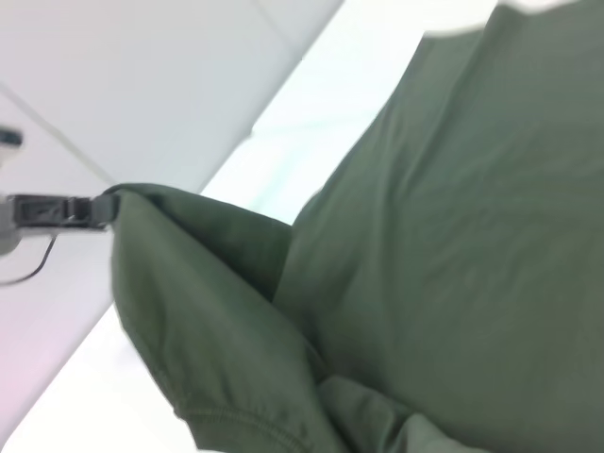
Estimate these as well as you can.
I want to know how far the hanging cloth seen at (x=425, y=284) is from the camera. Roughly is fine. -> 43 centimetres
How much is the distance from the hanging cloth seen at (x=425, y=284) to pixel (x=104, y=372)? Roughly is fine. -> 50 centimetres
Need depth of pixel (x=25, y=417) from the camera. Roughly is fine. -> 84 centimetres
